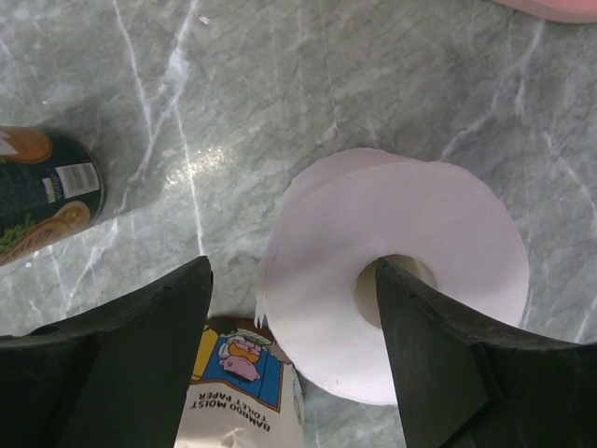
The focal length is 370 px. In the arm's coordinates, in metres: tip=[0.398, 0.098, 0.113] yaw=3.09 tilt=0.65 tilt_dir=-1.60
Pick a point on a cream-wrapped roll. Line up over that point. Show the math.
Cream-wrapped roll: pixel (361, 205)
Spot straight below the gripper: (292, 267)
Offset right in the image ≈ 0.028 m
Offset up in the image ≈ 0.025 m
Image right, in the arm's axes = (cos(yaw), sin(yaw)) = (cos(3.09), sin(3.09)) = (-0.999, 0.052)
Image up, in the arm's axes = (-sin(yaw), cos(yaw)) = (-0.052, -0.999)
Move = offset right × image right + offset up × image up = 0.028 × (-0.999, 0.052) + 0.025 × (-0.052, -0.999) = (-0.029, -0.024) m
Goal = tip + move = (0.398, 0.098) + (-0.029, -0.024) = (0.369, 0.074) m
Length of the move = √((-0.029)² + (-0.024)²) = 0.038 m
Lined up before moving (within 0.02 m)? 0.038 ≥ 0.02, so no
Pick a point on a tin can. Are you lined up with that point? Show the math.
Tin can: pixel (52, 191)
Spot straight below the gripper: (292, 267)
Offset right in the image ≈ -0.128 m
Offset up in the image ≈ 0.025 m
Image right, in the arm's axes = (cos(yaw), sin(yaw)) = (cos(3.09), sin(3.09)) = (-0.999, 0.052)
Image up, in the arm's axes = (-sin(yaw), cos(yaw)) = (-0.052, -0.999)
Move = offset right × image right + offset up × image up = -0.128 × (-0.999, 0.052) + 0.025 × (-0.052, -0.999) = (0.127, -0.032) m
Goal = tip + move = (0.398, 0.098) + (0.127, -0.032) = (0.525, 0.066) m
Length of the move = √(0.127² + (-0.032)²) = 0.131 m
Lined up (within 0.02 m)? 0.131 ≥ 0.02, so no
